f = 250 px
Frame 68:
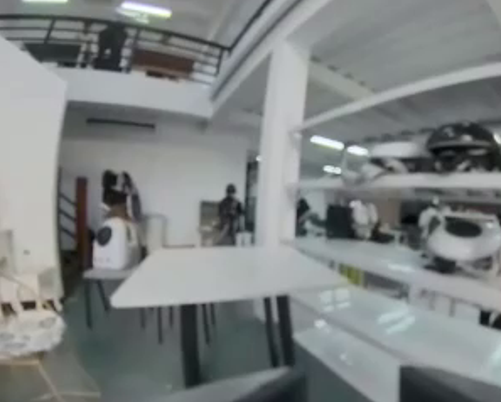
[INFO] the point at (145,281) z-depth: 0.81 m
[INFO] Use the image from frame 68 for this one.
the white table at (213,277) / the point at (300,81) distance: 1.77 m
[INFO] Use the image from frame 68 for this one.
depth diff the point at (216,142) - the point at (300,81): 3.33 m
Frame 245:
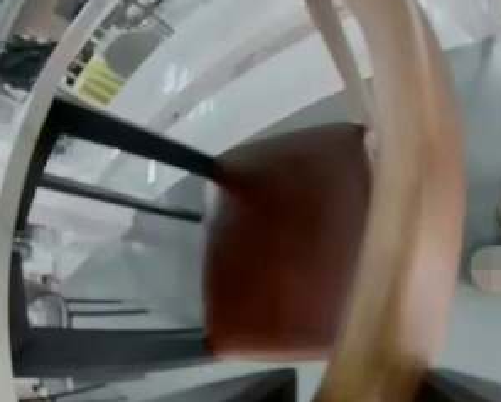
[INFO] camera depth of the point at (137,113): 1.16 m
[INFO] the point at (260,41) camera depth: 0.81 m
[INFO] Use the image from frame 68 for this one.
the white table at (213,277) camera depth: 0.84 m
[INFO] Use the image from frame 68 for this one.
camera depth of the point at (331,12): 1.53 m
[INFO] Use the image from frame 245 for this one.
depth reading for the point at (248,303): 0.40 m
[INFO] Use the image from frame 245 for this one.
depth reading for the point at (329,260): 0.35 m
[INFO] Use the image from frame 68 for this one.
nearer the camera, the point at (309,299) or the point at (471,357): the point at (471,357)
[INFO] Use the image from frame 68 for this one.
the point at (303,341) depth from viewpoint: 1.67 m
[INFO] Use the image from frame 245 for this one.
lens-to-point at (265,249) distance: 0.41 m
